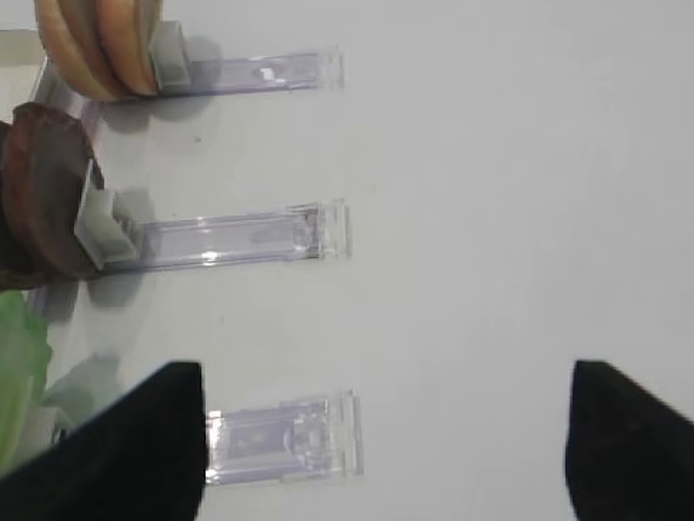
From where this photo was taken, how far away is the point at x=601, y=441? 10.3 cm
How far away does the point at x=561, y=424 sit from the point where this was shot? 32.4 cm
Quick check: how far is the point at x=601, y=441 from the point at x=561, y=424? 23.5 cm
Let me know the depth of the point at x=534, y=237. 39.3 cm
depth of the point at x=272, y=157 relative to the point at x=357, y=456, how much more 12.6 cm
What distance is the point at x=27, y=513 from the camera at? 7.4 cm
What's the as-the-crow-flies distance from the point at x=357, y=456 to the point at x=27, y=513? 26.0 cm
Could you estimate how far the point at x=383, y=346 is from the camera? 35.8 cm
